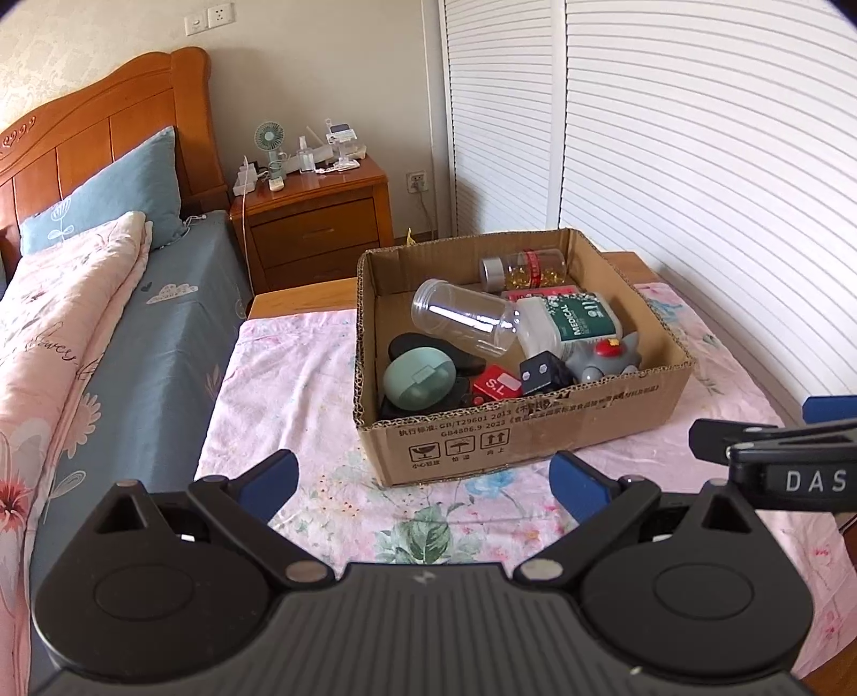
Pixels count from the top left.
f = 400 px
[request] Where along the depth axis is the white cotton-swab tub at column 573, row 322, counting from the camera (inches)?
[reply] 12.7 inches from the camera.
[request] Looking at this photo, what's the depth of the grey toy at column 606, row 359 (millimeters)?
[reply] I'd estimate 261 millimeters.
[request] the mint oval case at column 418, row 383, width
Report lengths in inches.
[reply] Something like 2.3 inches.
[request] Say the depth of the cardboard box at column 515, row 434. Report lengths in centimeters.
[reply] It's about 26.4 centimeters away.
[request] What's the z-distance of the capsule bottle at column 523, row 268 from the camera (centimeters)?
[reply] Somewhere near 41.5 centimeters.
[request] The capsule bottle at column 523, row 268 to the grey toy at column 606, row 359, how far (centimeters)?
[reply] About 18.4 centimeters apart.
